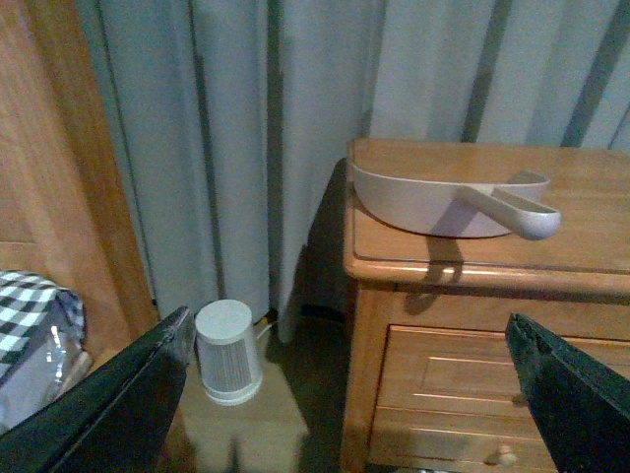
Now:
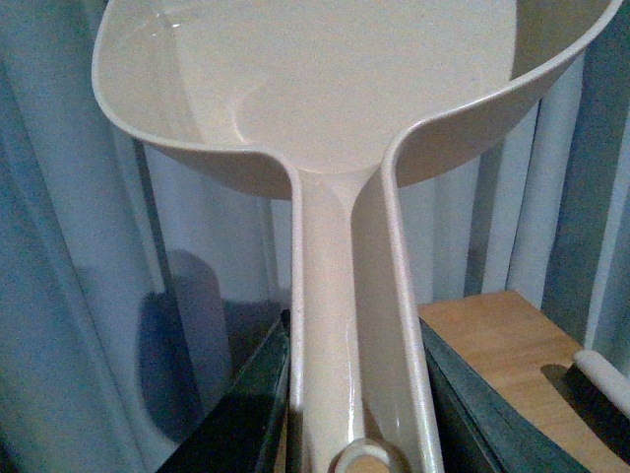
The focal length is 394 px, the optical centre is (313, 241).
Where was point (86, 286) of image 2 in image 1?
[205, 38]
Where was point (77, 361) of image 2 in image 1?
[182, 125]
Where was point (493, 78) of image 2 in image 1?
out of view
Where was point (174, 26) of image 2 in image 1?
out of view
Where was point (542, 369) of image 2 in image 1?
out of view
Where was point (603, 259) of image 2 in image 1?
out of view
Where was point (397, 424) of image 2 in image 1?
moved
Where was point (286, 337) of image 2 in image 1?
on the gripper
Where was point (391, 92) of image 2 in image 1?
out of view
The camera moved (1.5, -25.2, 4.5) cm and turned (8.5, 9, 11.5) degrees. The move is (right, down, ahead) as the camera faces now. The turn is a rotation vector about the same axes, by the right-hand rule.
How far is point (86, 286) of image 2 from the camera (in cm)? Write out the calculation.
In image 1: (205, 38)
Lens distortion: small
With the camera's turn undone = (205, 38) rotated by (-8.5, -9, -11.5) degrees = (110, 128)
Disparity in y = 128 - 286 = -158 px
Pixels from centre = 128 - 241 = -113 px
Depth = (focal length · move down - pixels from centre · move ahead) / disparity = (394 · (-25.2) - (-113) · 4.5) / (-158) = (-9928.8 - (-508.5)) / (-158) = -9420.3 / (-158) = 59.6 cm
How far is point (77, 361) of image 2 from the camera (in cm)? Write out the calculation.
In image 1: (182, 125)
Lens distortion: small
With the camera's turn undone = (182, 125) rotated by (-8.5, -9, -11.5) degrees = (98, 216)
Disparity in y = 216 - 361 = -145 px
Pixels from centre = 216 - 241 = -25 px
Depth = (focal length · move down - pixels from centre · move ahead) / disparity = (394 · (-25.2) - (-25) · 4.5) / (-145) = (-9928.8 - (-112.5)) / (-145) = -9816.3 / (-145) = 67.7 cm
